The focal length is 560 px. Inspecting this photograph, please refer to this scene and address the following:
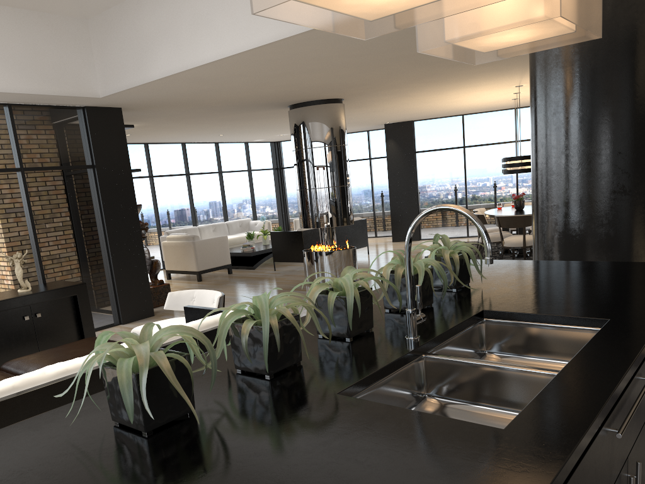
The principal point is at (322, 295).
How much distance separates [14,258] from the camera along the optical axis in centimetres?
580

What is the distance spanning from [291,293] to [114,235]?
6.13 m

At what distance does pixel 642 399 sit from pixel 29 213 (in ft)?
21.5

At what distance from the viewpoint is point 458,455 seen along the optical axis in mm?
1021

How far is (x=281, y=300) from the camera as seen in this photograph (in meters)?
1.61

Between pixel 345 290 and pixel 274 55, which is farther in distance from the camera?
pixel 274 55

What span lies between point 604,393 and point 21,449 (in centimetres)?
129

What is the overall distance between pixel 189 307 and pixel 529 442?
11.4 feet

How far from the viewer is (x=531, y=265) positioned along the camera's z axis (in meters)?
2.81

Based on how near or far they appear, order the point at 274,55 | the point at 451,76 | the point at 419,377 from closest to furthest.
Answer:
1. the point at 419,377
2. the point at 274,55
3. the point at 451,76

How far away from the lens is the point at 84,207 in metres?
6.87

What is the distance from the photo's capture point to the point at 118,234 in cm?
713

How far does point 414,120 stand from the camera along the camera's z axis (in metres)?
12.6

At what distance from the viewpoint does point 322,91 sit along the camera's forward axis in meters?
7.34

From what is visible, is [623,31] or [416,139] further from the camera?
[416,139]

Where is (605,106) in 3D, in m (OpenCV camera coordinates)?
(1.78, -1.18, 3.50)

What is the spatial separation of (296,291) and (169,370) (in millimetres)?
7177

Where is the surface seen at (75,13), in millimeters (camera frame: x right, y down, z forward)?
(-2633, -3007, 5936)

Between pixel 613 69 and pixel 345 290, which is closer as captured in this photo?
pixel 345 290

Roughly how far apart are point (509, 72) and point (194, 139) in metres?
7.23

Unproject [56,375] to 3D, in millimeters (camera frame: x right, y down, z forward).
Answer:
(-1322, 400, 2762)

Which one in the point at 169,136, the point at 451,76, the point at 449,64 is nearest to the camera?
the point at 449,64

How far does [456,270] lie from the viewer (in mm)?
2331
